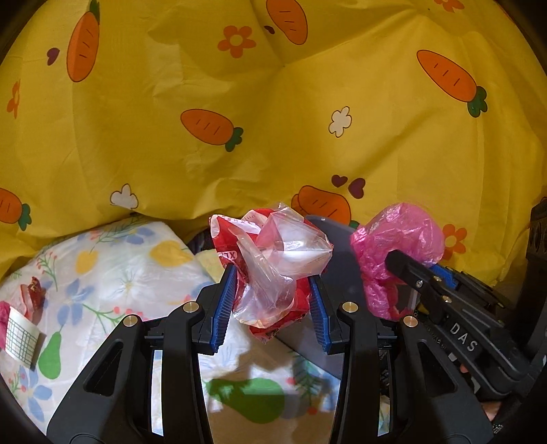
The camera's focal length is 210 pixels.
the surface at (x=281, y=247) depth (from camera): 10.8 cm
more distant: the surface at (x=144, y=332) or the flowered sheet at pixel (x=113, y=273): the flowered sheet at pixel (x=113, y=273)
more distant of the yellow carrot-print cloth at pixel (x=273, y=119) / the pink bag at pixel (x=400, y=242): the yellow carrot-print cloth
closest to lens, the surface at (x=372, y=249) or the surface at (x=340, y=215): the surface at (x=372, y=249)
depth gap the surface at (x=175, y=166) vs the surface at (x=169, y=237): 6.1 cm
